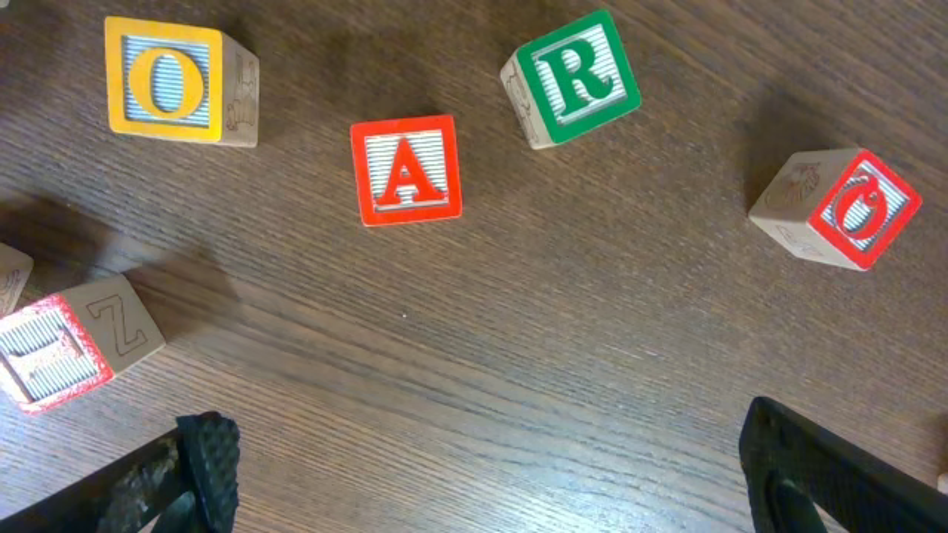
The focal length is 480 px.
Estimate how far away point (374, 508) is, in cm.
19.3
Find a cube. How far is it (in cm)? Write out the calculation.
Pixel: (568, 80)
Edges: (548, 35), (592, 127)
Span in the image = √((592 − 548)² + (127 − 35)²) = 102 px
Real span ≈ 2.9 cm
Distance = focal length × real span / span in the image = 480 × 2.9 / 102 = 13.6 cm
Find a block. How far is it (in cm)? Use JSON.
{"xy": [182, 74], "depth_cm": 13.0}
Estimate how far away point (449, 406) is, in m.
0.19
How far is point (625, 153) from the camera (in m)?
0.18
